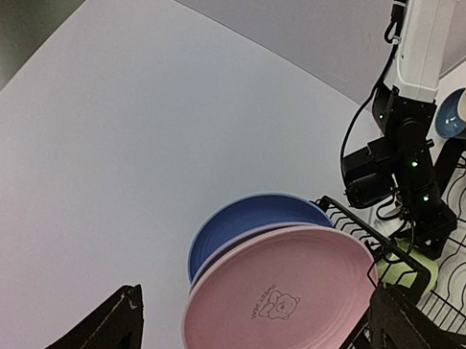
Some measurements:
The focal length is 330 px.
To bring the tool in line with the pink plate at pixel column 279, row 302, nudge it right.
From the viewpoint of this photo, the pink plate is 11.6 inches away.
The distance separating the blue bowl at pixel column 258, row 211 from the fingertips is 11.3 inches.
